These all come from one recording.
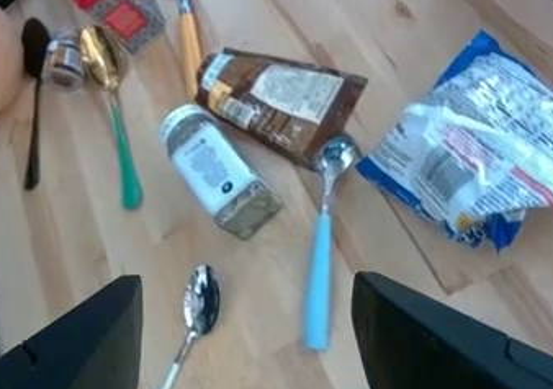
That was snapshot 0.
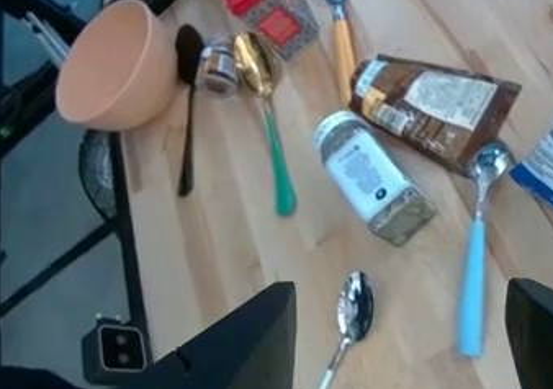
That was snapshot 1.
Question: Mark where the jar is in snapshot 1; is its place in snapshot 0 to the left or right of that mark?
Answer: left

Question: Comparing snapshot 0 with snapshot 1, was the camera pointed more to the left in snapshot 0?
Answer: no

